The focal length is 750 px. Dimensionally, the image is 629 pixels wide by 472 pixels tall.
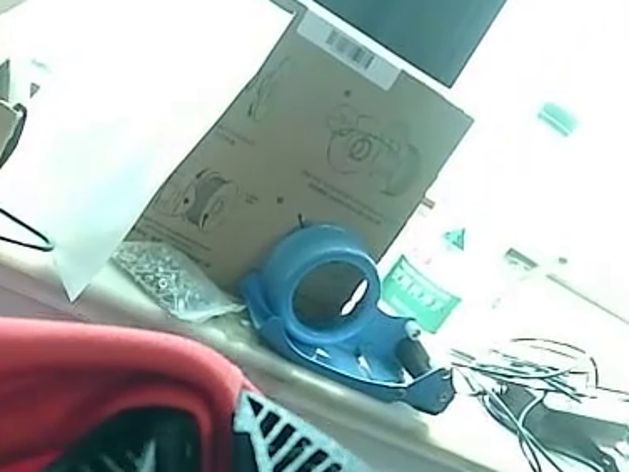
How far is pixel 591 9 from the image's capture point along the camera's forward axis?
79.7cm

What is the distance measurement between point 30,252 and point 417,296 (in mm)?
307

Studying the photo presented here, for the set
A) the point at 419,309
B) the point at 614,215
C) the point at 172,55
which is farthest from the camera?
the point at 614,215

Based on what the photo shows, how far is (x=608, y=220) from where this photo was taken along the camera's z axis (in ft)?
2.993

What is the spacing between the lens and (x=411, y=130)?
499 millimetres

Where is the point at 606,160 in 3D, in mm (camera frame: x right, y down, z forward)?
(327, -83, 879)

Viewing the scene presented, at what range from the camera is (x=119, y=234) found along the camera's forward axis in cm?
38.3

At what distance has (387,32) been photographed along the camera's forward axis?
0.601 metres

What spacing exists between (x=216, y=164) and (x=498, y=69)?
0.426 metres

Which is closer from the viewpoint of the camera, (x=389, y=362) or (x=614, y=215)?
(x=389, y=362)

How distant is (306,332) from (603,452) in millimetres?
326

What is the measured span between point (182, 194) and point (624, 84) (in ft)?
1.849

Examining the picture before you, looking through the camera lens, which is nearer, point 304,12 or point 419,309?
point 304,12

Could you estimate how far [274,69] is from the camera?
1.530ft

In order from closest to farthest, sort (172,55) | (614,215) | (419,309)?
(172,55) → (419,309) → (614,215)

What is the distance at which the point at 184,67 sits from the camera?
1.413 ft

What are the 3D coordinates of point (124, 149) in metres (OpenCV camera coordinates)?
(-0.109, -0.050, 0.428)

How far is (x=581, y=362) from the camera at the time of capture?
75.8 cm

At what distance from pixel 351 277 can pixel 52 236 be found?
204mm

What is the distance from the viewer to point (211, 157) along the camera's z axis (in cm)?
48.0

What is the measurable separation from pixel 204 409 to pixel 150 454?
0.019m

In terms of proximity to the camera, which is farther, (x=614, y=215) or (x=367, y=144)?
(x=614, y=215)

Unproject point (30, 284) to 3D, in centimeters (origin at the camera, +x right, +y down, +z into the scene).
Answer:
(-15.5, 2.6, 40.2)
